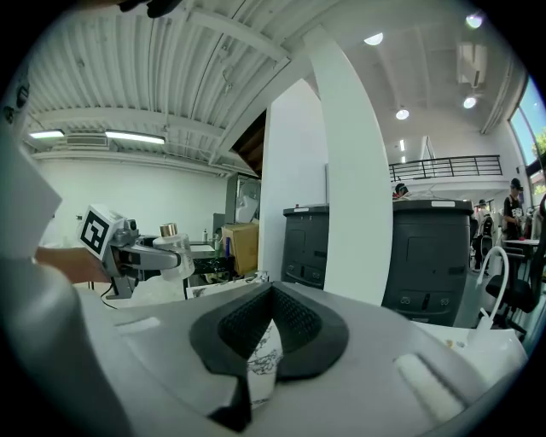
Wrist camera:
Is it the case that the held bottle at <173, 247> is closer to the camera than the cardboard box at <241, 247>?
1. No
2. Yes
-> 2.
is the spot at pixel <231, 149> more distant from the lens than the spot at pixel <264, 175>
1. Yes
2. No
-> 1.
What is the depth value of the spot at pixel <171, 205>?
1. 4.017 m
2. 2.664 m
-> 2.
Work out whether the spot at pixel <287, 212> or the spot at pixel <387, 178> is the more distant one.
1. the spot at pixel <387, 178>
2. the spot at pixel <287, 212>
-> 2.
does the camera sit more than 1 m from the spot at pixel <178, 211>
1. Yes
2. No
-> 1.
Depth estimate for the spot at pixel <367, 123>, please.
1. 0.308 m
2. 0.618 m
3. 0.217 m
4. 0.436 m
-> 1.
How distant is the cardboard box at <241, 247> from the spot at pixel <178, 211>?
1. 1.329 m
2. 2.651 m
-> 2.
